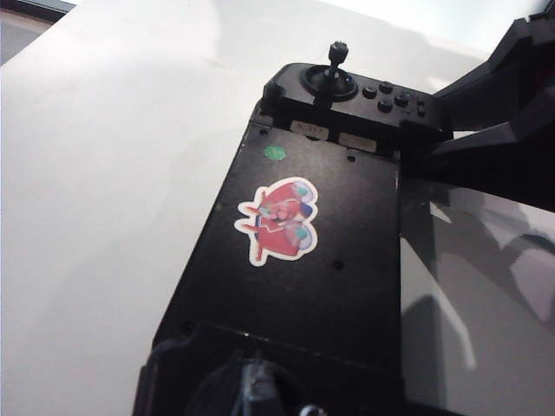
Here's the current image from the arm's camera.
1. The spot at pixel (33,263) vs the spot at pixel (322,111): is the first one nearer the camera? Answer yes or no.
yes
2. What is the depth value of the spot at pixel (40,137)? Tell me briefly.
Somewhere near 202 mm.
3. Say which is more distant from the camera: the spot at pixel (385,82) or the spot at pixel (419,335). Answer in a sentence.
The spot at pixel (385,82), it's more distant.
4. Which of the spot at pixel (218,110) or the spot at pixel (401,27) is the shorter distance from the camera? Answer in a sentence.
The spot at pixel (218,110) is closer to the camera.
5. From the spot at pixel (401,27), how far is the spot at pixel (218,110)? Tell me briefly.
Straight line: 229 mm.
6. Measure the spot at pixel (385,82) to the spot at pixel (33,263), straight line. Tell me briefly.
Looks like 193 mm.
